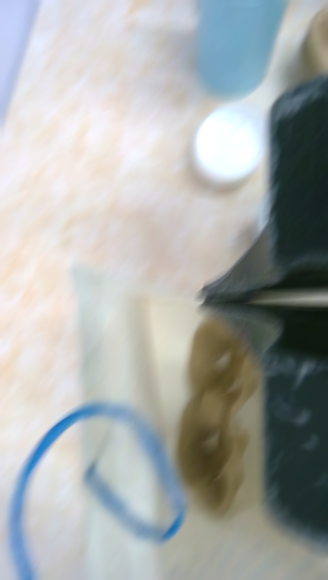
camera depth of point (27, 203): 453 millimetres
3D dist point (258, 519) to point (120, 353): 289 millimetres
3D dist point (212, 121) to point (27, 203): 296 millimetres
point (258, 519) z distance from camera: 390 millimetres
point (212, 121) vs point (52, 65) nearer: Point (212, 121)
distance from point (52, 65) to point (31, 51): 44 millimetres
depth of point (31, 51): 468 millimetres
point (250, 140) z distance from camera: 388 millimetres
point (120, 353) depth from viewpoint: 423 millimetres
